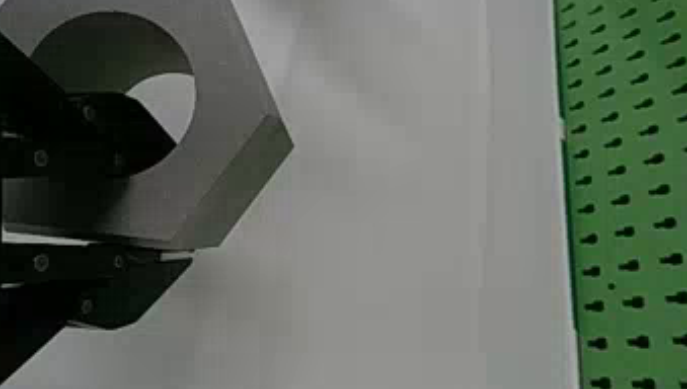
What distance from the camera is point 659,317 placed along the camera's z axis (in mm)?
530

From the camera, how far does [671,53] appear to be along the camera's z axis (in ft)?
2.193

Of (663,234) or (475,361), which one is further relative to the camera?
(663,234)

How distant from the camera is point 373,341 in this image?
0.388 m

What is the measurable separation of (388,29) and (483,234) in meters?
0.274

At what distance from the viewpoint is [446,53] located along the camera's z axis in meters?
0.592

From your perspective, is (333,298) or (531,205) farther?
(531,205)

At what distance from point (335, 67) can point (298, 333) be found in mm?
260

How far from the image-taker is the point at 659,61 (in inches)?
26.77

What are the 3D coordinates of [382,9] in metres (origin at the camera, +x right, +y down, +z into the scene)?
(0.046, -0.218, 0.519)

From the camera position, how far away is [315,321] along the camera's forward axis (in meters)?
0.359

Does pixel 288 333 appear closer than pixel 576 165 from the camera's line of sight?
Yes

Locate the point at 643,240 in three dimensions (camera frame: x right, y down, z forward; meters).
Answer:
(0.421, 0.064, 0.586)

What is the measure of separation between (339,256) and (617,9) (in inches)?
30.10

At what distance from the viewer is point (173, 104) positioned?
0.335 m

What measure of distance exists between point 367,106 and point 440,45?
194 mm

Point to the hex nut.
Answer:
[227, 116]

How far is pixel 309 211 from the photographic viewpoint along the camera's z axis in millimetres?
384
